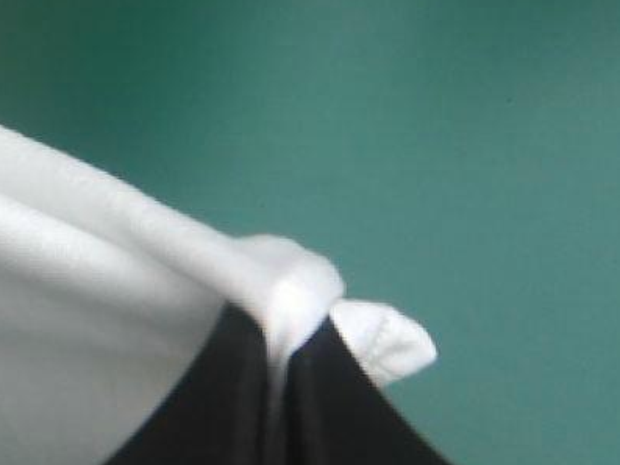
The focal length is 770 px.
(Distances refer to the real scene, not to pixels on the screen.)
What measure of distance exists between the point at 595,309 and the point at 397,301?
0.378 ft

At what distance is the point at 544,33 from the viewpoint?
0.520 meters

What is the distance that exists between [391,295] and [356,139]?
99 millimetres

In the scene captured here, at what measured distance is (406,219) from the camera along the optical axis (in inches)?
18.48

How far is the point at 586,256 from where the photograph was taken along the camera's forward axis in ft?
1.560

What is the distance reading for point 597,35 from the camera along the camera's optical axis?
524 millimetres

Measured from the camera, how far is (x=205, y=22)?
495mm

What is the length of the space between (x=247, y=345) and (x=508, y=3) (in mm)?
479

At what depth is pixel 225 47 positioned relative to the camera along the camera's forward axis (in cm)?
49.0

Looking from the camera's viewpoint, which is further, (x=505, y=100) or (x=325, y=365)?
(x=505, y=100)

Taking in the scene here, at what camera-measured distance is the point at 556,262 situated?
0.472 m

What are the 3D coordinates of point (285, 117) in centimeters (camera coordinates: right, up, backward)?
(-1.6, 7.2, -48.1)

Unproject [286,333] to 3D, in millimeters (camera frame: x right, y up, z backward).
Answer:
(-3, -13, -106)

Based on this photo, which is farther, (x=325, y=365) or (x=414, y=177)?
(x=414, y=177)

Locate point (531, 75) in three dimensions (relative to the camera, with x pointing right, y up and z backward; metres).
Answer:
(0.145, 0.103, -0.509)

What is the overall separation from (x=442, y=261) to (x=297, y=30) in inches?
6.96

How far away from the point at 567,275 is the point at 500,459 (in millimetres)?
113

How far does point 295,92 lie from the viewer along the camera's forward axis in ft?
1.597

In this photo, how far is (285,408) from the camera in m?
0.102
